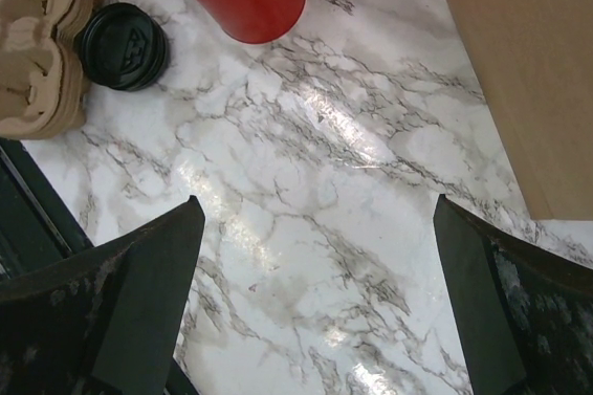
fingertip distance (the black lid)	15.8 inches.
